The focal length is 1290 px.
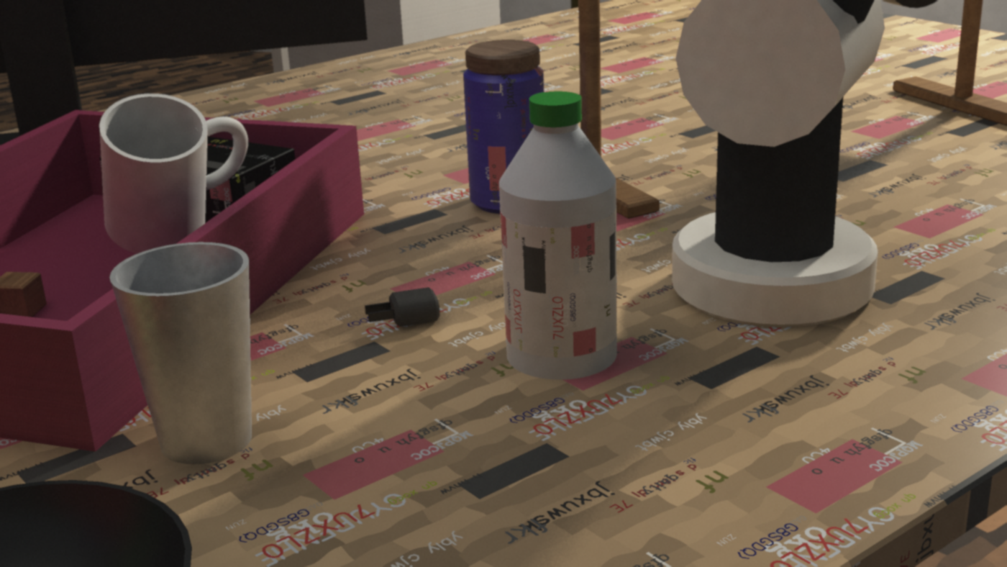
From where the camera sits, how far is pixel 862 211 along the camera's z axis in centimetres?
100.9

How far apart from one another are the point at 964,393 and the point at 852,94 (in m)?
0.631

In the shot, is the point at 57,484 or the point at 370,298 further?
the point at 370,298

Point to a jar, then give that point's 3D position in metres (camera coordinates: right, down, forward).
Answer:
(498, 111), at (-0.004, -0.133, 0.995)

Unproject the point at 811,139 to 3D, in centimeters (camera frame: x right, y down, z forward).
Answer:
(19.3, -9.0, 80.4)

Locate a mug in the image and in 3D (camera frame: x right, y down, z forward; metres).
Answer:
(164,186), at (-0.222, -0.064, 0.843)

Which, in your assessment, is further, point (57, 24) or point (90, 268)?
point (57, 24)

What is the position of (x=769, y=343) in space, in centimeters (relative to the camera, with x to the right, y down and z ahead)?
(16.7, 3.8, 80.7)

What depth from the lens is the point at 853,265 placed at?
0.826m

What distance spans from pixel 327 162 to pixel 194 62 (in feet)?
11.001

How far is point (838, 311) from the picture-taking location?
826 mm

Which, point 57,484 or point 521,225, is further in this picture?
point 521,225

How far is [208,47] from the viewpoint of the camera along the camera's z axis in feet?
3.927

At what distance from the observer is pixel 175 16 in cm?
118.0

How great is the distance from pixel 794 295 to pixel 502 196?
0.667ft

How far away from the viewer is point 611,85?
138.0 cm

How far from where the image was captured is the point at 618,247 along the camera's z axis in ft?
3.152

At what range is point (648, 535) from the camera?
2.049ft

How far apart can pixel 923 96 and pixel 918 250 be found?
396mm
